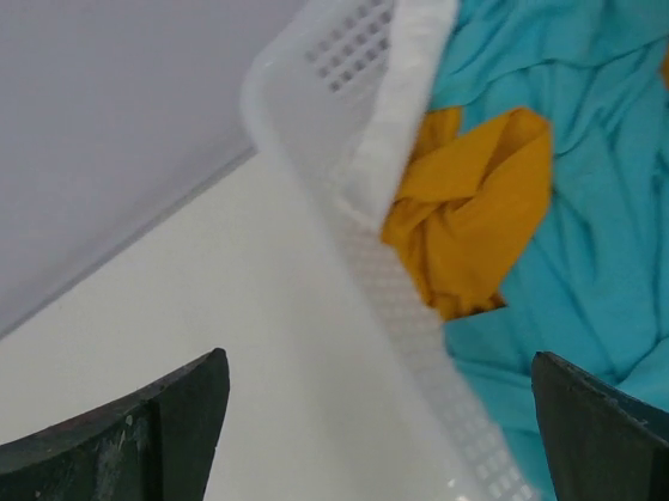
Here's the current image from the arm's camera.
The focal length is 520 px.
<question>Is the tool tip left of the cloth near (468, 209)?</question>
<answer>Yes.</answer>
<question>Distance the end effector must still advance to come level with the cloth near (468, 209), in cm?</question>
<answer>13.9 centimeters.</answer>
